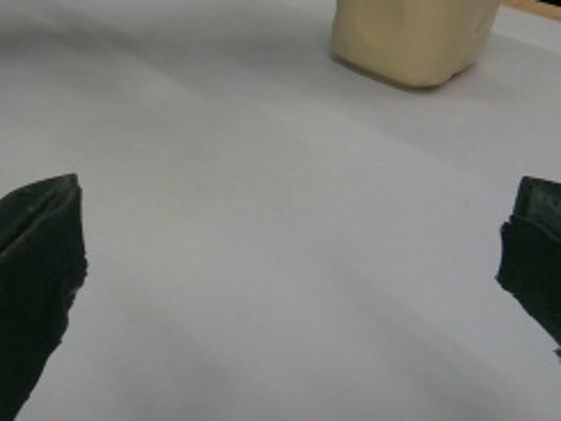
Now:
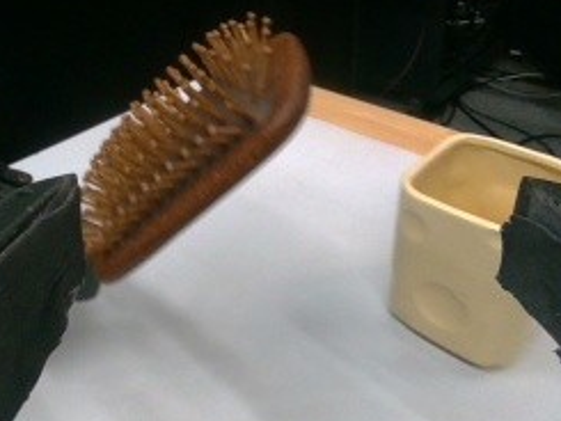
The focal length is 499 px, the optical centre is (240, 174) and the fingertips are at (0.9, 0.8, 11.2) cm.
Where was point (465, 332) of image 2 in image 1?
[401, 40]
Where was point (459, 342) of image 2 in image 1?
[391, 59]
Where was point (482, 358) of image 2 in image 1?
[413, 73]
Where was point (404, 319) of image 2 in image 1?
[341, 52]
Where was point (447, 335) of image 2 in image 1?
[381, 53]
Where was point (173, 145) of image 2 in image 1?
out of view
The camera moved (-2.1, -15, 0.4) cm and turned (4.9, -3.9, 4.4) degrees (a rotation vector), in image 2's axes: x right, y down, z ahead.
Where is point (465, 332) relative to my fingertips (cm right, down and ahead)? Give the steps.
Match in image 1: (401, 40)
Lens distortion: small
With the camera's turn undone = (401, 40) rotated by (-4.9, 3.9, -4.4) degrees = (426, 69)
Disparity in y = 69 - 332 = -263 px
Pixels from centre = 69 - 174 = -105 px
Depth = (focal length * move down - pixels from centre * move ahead) / disparity = (499 * (-15) - (-105) * 0.4) / (-263) = (-7485 - (-42)) / (-263) = -7443 / (-263) = 28.3 cm
Right of the camera: about 12.9 cm
Down from the camera: about 9.1 cm
From the fingertips = (right, down, depth) - fingertips = (12.9, 9.1, 28.3) - (0.9, 0.8, 11.2) = (12.0, 8.3, 17.1) cm
Between the fingers? no
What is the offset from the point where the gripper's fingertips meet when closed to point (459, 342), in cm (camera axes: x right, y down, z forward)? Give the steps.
Match in image 1: (391, 59)
Lens distortion: small
With the camera's turn undone = (391, 59) rotated by (-4.9, 3.9, -4.4) degrees = (418, 89)
Disparity in y = 89 - 342 = -253 px
Pixels from centre = 89 - 174 = -85 px
Depth = (focal length * move down - pixels from centre * move ahead) / disparity = (499 * (-15) - (-85) * 0.4) / (-253) = (-7485 - (-34)) / (-253) = -7451 / (-253) = 29.5 cm
Right of the camera = (x - centre x) * depth / focal length = (459 - 240) * 29.5 / 499 = 12.9 cm
Down from the camera = (y - centre y) * depth / focal length = (342 - 174) * 29.5 / 499 = 9.9 cm
From the fingertips = (right, down, depth) - fingertips = (12.9, 9.9, 29.5) - (0.9, 0.8, 11.2) = (12.0, 9.1, 18.3) cm
Between the fingers? no
